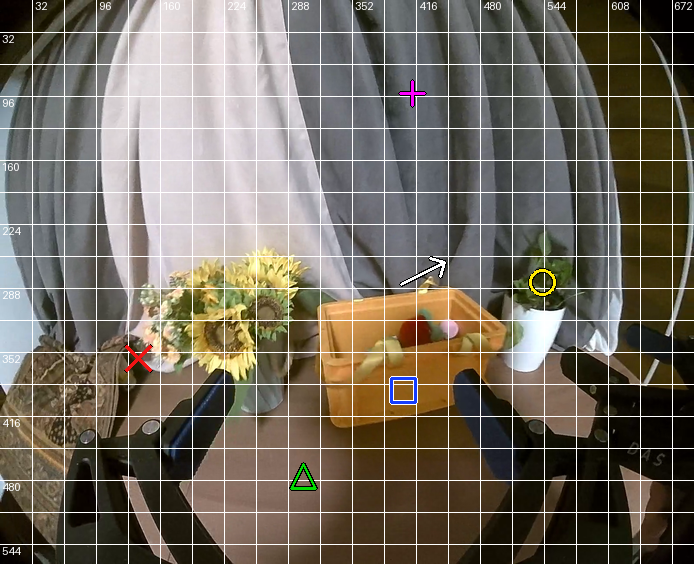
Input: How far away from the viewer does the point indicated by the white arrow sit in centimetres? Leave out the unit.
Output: 52.8
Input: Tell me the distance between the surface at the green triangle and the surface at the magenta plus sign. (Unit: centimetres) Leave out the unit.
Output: 63.5
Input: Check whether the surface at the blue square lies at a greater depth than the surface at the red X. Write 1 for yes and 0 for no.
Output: 0
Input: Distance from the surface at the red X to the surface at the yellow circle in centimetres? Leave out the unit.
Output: 89.7
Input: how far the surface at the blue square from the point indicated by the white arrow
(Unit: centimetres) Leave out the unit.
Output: 28.6
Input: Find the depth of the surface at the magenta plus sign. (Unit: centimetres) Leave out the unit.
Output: 35.6
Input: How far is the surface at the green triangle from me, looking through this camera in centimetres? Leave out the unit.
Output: 30.8
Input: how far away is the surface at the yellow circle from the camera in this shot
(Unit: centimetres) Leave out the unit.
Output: 40.2
